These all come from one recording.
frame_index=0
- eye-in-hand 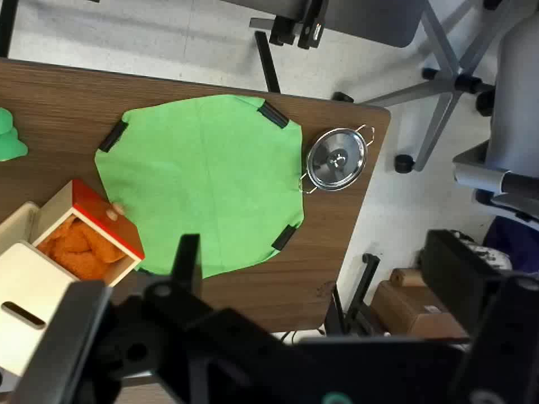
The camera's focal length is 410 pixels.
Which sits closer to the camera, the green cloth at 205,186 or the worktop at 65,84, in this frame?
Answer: worktop
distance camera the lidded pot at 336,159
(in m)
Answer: 0.669
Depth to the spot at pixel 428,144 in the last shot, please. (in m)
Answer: 1.561
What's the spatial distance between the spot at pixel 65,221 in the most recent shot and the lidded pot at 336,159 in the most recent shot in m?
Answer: 0.410
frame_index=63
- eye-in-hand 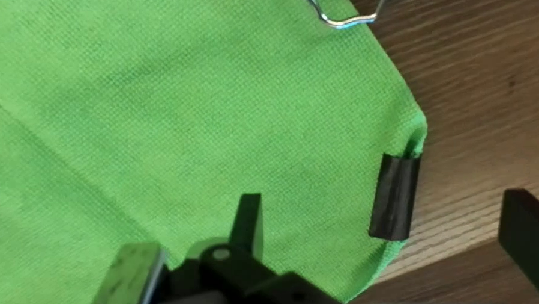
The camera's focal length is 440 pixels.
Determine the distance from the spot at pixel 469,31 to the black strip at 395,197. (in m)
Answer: 0.089
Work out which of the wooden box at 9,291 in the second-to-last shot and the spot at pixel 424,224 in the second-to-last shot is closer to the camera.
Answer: wooden box at 9,291 in the second-to-last shot
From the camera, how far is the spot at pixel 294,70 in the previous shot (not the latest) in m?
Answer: 1.357
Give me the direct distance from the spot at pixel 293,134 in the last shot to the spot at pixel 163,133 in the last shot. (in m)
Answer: 0.063
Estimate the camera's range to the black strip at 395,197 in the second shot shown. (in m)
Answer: 0.226
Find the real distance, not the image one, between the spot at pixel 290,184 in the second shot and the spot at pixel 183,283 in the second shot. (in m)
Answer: 0.124
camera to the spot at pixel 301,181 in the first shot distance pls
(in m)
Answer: 0.664
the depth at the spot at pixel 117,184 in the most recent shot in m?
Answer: 0.228
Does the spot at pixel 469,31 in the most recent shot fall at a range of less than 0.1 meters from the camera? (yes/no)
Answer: No.
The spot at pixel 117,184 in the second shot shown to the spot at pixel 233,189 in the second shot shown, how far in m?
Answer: 0.057
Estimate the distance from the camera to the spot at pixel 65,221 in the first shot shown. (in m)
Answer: 0.493
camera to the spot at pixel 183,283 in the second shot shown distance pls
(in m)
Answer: 0.111
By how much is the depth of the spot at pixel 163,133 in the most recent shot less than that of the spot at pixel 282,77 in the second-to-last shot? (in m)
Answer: 1.134
